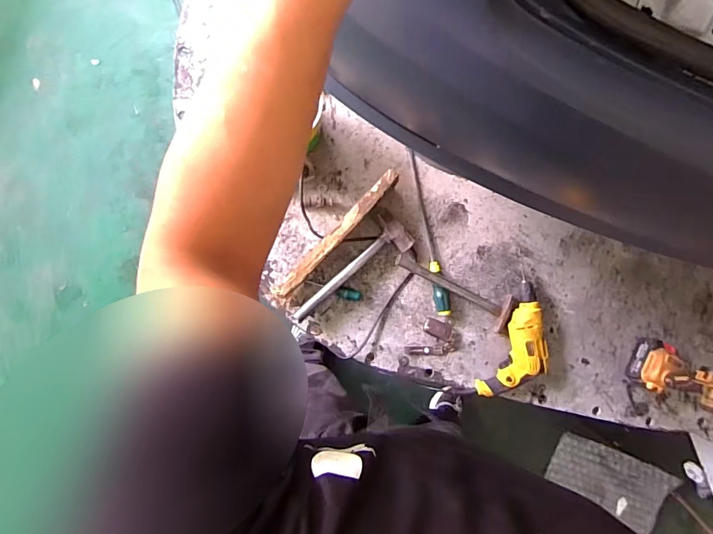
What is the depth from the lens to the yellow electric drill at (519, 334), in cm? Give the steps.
Opposite edges: (531, 283), (479, 395)
Actual span across the line of sight ≈ 29.5 cm
Apparent span = √((531 − 479)² + (395 − 283)²) = 123 px
Focal length ≈ 420 px
Depth = focal length × actual span ÷ apparent span = 420 × 29.5 ÷ 123 = 100.7 cm
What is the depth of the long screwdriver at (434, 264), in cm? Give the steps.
Opposite edges: (413, 151), (441, 316)
Actual span across the line of sight ≈ 39.5 cm
Apparent span = √((441 − 413)² + (316 − 151)²) = 167 px
Depth = focal length × actual span ÷ apparent span = 420 × 39.5 ÷ 167 = 99.3 cm
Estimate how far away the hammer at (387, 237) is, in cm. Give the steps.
Opposite edges: (388, 213), (296, 322)
Actual span across the line of sight ≈ 32.8 cm
Apparent span = √((388 − 296)² + (322 − 213)²) = 143 px
Depth = focal length × actual span ÷ apparent span = 420 × 32.8 ÷ 143 = 96.3 cm
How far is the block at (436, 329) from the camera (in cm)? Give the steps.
Opposite edges: (423, 324), (452, 335)
Actual span across the line of sight ≈ 7.2 cm
Apparent span = √((452 − 423)² + (335 − 324)²) = 31 px
Depth = focal length × actual span ÷ apparent span = 420 × 7.2 ÷ 31 = 97.5 cm
